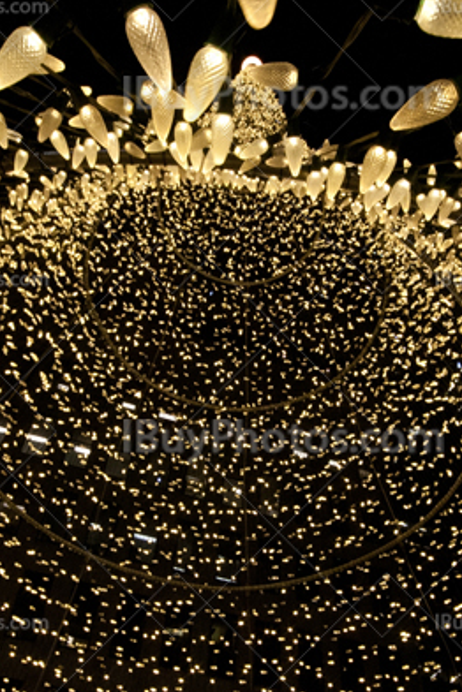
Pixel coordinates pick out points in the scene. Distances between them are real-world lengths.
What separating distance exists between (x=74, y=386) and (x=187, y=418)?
983mm

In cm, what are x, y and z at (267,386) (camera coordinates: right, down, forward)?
(33, 38, 588)

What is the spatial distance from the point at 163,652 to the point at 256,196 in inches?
180

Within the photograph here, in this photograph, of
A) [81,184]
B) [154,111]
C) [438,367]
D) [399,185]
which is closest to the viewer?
[154,111]

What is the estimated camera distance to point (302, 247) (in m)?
4.67

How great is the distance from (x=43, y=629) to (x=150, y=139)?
19.1ft

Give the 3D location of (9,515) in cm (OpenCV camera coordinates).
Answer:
(-206, 160, 616)

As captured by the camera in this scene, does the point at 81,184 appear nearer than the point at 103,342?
Yes

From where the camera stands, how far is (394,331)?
5057 millimetres

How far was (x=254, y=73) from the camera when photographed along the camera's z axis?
2229mm

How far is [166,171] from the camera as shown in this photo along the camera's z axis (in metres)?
3.67

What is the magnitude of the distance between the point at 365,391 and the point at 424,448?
0.68m

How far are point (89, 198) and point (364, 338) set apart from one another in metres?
2.43

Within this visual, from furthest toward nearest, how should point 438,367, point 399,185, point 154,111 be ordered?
point 438,367
point 399,185
point 154,111

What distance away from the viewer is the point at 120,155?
3520 mm

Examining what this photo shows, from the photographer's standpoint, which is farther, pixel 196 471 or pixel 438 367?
pixel 196 471

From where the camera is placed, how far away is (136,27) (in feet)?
5.32

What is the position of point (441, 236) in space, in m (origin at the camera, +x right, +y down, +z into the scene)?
(1.17, -0.58, 3.75)

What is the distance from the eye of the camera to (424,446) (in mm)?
5416

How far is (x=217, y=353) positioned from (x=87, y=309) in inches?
45.1

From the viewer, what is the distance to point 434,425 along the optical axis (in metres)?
5.24

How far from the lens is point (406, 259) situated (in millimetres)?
4244

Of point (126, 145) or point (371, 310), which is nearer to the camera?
point (126, 145)
